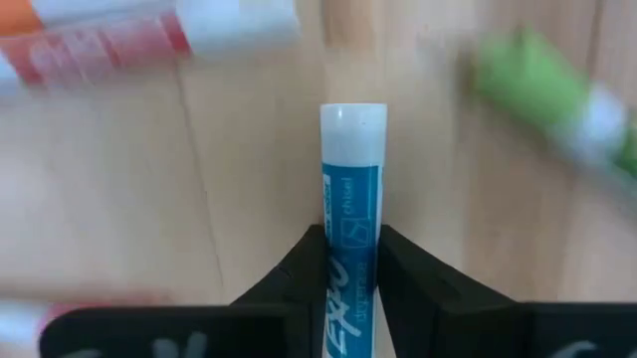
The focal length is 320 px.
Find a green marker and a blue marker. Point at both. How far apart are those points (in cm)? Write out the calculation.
Green marker: pixel (557, 94), depth: about 8.4 cm
Blue marker: pixel (350, 253), depth: about 9.0 cm
Difference across the image: about 6.9 cm
Depth difference = 9.0 - 8.4 = 0.6 cm
Total distance = sqrt(difference across the image^2 + depth difference^2) = sqrt(6.9^2 + 0.6^2) = 6.9 cm
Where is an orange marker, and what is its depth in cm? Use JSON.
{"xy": [18, 17], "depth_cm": 8.6}
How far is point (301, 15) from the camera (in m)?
0.09
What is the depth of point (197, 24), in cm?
8.8
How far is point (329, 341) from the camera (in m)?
0.10
